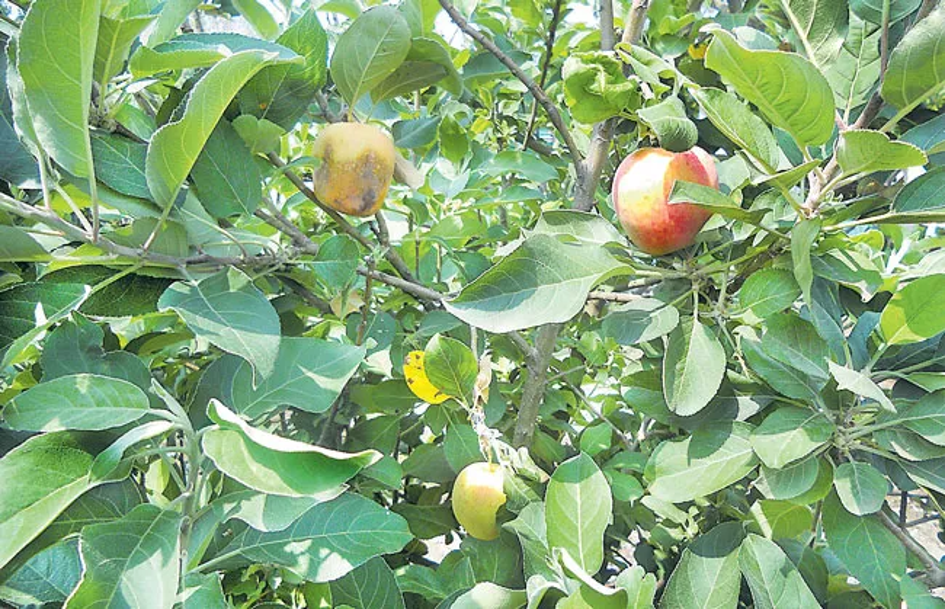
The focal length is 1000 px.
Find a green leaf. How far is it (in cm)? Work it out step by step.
Position in the image: (320, 541)
Edges: (199, 567), (406, 525)
Size in the image = sqrt((406 - 199)^2 + (567 - 525)^2) = 211 px
Real size ≈ 11.0 cm
Distance = focal length * real size / size in the image = 1000 * 11.0 / 211 = 52.1 cm
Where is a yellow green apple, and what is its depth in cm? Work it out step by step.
Position in the image: (479, 499)
Edges: (477, 538), (480, 462)
Size in the image = sqrt((480 - 477)^2 + (538 - 462)^2) = 76 px
Real size ≈ 4.7 cm
Distance = focal length * real size / size in the image = 1000 * 4.7 / 76 = 61.8 cm
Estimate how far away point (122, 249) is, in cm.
48.8
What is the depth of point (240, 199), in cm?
52.4
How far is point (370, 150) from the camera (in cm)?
57.5
